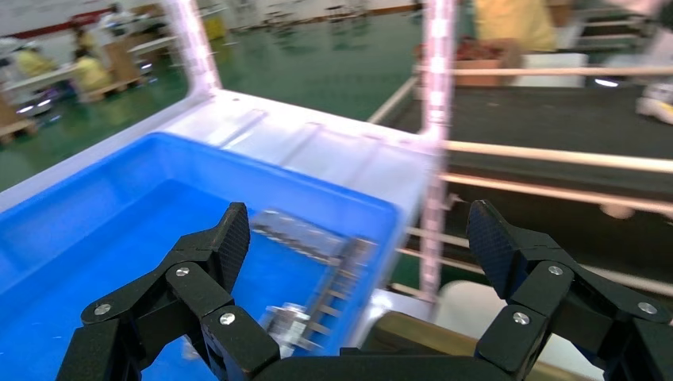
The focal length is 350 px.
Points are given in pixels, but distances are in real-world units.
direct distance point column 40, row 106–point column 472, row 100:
13.5 feet
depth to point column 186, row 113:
2.2 feet
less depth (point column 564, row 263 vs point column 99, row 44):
point column 564, row 263
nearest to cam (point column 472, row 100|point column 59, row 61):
point column 472, row 100
